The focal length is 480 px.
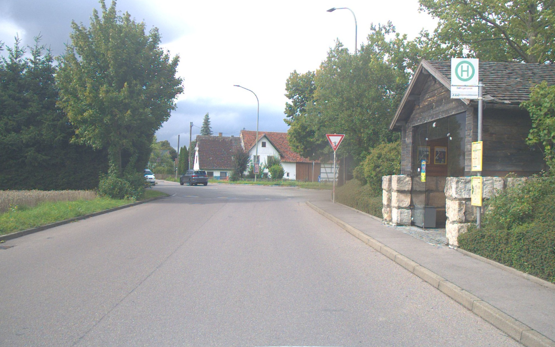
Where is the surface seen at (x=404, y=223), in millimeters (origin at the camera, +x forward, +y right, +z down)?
(12787, 3409, 1295)

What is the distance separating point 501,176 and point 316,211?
1056cm

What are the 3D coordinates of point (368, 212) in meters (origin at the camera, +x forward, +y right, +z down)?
(16.03, 3.05, 1.24)

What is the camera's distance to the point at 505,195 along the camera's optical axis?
7231mm

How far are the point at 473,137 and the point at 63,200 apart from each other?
1621 cm

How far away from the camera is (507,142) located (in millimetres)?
8942

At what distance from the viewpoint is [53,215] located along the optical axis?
1398cm

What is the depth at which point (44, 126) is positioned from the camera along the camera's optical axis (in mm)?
26403

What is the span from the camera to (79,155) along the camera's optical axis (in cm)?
2738

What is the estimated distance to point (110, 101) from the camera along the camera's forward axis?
22512 millimetres

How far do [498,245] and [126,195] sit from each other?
19.6 metres

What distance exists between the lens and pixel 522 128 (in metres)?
8.94

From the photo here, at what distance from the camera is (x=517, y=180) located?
855cm

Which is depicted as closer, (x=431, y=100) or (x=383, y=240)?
(x=383, y=240)

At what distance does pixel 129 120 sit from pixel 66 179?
7.15 m

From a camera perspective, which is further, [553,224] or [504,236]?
[504,236]

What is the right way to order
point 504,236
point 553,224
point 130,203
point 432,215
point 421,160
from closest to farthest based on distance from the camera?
point 553,224 < point 504,236 < point 432,215 < point 421,160 < point 130,203

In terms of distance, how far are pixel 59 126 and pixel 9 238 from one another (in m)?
17.2

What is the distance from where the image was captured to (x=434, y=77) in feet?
36.1

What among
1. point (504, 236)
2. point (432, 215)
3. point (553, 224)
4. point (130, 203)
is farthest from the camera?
point (130, 203)

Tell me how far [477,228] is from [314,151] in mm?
33021

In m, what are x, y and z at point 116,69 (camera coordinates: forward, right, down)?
(22.37, -7.55, -4.66)

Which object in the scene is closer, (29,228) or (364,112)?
(29,228)
